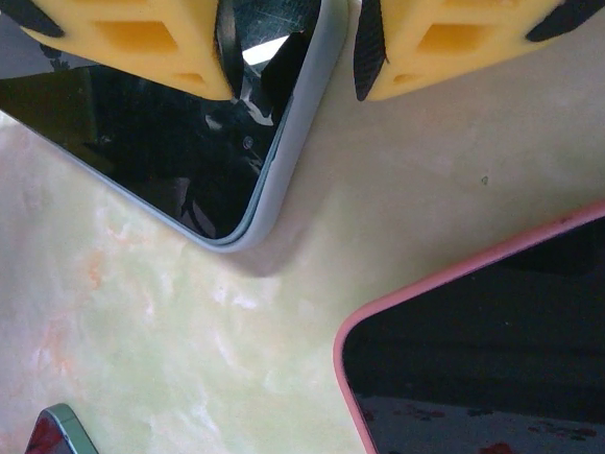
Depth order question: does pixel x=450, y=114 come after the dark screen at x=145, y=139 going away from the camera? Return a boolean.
False
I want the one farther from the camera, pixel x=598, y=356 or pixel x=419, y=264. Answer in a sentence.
Ranking pixel x=598, y=356 and pixel x=419, y=264 by depth, the farther comes out as pixel x=419, y=264.
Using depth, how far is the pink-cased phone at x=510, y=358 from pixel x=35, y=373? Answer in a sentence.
The distance of the pink-cased phone at x=510, y=358 from pixel x=35, y=373 is about 20.9 centimetres.
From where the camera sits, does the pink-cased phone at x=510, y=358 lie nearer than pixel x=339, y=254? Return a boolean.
True
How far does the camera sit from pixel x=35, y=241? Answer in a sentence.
From the viewpoint of this photo, pixel x=35, y=241 is 18.7 centimetres away.
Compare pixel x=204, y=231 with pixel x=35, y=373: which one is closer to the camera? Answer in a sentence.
Of pixel x=204, y=231 and pixel x=35, y=373, nearest the camera position is pixel x=204, y=231.
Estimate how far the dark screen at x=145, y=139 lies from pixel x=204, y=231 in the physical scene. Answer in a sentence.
The distance separating pixel x=204, y=231 and the dark screen at x=145, y=139 is roughly 3.7 centimetres.
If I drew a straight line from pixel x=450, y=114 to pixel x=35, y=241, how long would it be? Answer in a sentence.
The estimated distance from pixel x=35, y=241 to pixel x=450, y=114 is 18.6 centimetres.
